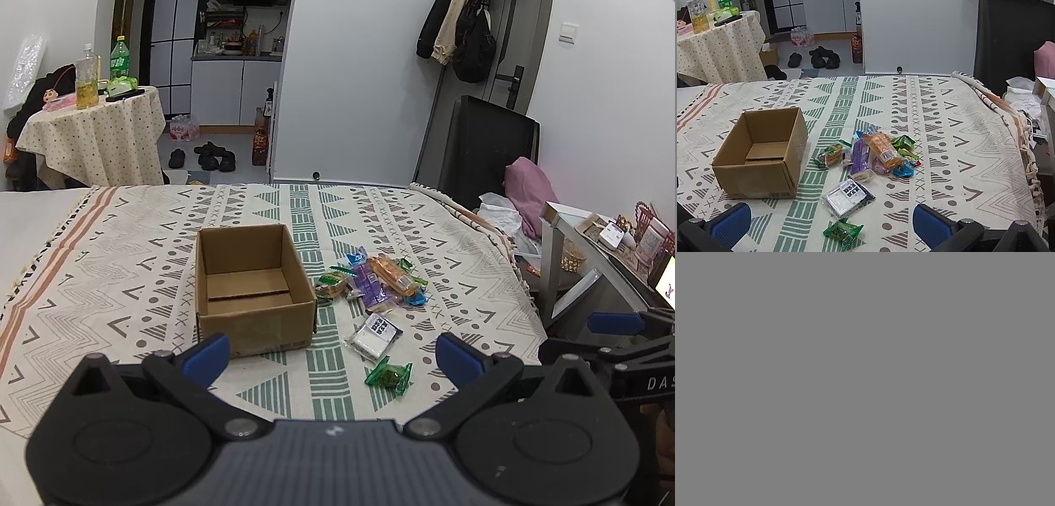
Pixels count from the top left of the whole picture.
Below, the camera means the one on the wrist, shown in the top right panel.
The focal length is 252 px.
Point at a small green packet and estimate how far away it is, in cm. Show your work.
Pixel: (842, 232)
Edge pixels: (834, 222), (856, 241)
Apparent span = sqrt((856 - 834)^2 + (241 - 222)^2) = 29 px
Physical span ≈ 4.7 cm
Depth = focal length * physical span / apparent span = 252 * 4.7 / 29 = 40.8 cm
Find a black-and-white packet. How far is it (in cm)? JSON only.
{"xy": [847, 197], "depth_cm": 45.7}
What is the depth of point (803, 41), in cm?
273.2
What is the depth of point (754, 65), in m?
1.246
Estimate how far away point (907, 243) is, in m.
0.390
